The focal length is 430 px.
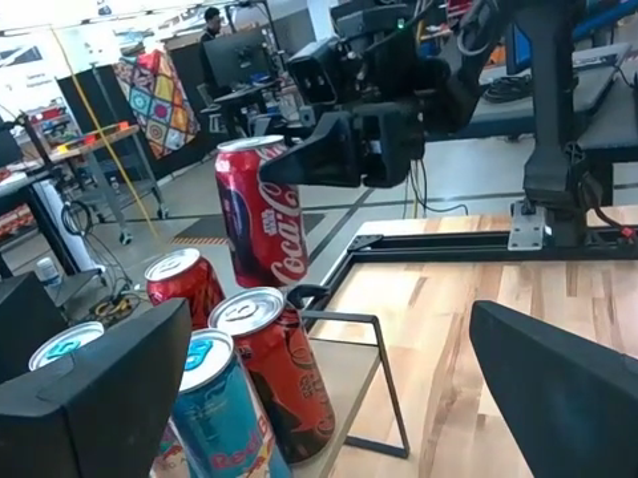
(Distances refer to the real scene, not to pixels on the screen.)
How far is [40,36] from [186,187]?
2455 millimetres

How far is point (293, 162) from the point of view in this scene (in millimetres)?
318

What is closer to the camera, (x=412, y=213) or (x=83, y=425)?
(x=83, y=425)

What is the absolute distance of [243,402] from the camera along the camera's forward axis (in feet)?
0.761

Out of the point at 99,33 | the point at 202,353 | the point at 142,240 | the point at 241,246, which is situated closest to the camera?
the point at 202,353

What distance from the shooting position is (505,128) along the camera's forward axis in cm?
100.8

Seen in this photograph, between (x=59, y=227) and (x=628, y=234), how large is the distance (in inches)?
134.99

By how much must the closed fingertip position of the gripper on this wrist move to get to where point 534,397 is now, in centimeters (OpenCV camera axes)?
(3.8, 1.1, -2.5)

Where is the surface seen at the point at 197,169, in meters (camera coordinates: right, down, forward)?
(-1.671, -0.954, 5.801)

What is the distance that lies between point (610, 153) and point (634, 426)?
987 millimetres

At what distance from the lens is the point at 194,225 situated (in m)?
3.959

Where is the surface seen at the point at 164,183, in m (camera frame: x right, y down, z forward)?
(-2.070, -0.735, 5.618)

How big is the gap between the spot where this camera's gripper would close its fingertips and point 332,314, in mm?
302

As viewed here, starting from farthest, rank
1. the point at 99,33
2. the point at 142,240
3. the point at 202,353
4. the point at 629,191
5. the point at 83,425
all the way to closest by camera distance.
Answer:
the point at 99,33, the point at 142,240, the point at 629,191, the point at 202,353, the point at 83,425

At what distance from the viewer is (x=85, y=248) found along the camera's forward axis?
326.5 cm

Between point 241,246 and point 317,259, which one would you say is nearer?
point 241,246

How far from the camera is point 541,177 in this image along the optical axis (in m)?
0.645

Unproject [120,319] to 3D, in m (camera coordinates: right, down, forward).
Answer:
(-1.294, 0.523, 2.708)

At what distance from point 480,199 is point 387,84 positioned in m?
2.684

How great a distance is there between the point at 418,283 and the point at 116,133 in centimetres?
413.6

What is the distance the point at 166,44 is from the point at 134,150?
180.5cm

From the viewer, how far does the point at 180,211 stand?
4.452 m

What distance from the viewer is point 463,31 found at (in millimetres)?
470

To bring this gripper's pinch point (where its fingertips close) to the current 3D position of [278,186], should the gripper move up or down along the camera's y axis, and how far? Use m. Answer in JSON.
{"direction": "up", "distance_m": 0.060}

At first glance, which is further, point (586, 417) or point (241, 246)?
point (241, 246)

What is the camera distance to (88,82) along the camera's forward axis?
4763 millimetres

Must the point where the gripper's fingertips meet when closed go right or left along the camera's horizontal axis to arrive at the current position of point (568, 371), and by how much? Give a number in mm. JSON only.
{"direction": "right", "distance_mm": 40}
